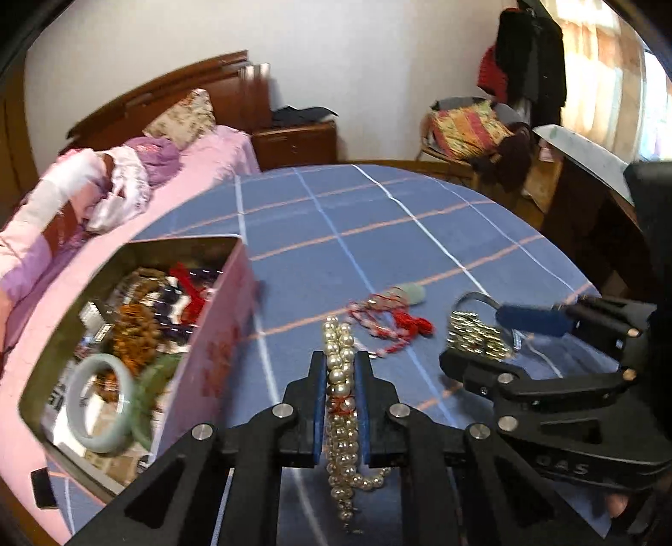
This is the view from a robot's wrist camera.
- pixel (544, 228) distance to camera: 96.9 centimetres.
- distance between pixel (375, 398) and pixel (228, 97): 185.6 centimetres.
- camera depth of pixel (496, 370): 9.9 centimetres.
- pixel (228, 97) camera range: 132.5 centimetres.
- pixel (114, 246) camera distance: 56.0 centimetres.
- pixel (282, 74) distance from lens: 146.0 centimetres.
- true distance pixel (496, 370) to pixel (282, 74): 205.2 centimetres.
